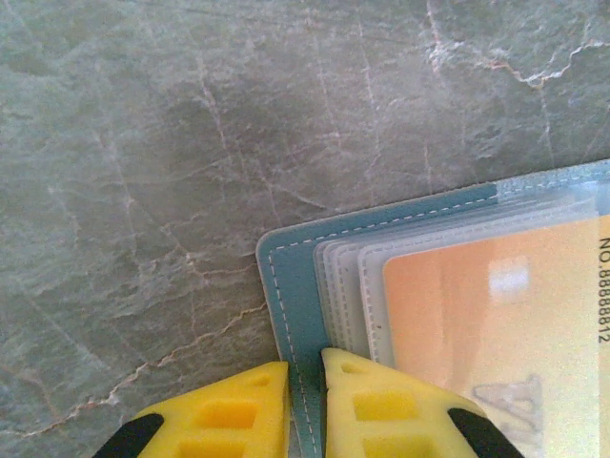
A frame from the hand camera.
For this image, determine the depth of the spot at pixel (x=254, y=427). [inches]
Roughly 2.4 in from the viewpoint.
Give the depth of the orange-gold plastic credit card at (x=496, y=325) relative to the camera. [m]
It's roughly 0.082 m from the lens.
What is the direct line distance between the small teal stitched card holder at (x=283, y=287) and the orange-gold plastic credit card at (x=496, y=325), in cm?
4.8 cm or so.
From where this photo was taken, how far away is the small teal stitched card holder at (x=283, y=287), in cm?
The depth is 8.7 cm.
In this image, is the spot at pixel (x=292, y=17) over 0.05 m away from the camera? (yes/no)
yes
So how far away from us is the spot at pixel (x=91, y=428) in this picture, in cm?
8.9 cm or so.
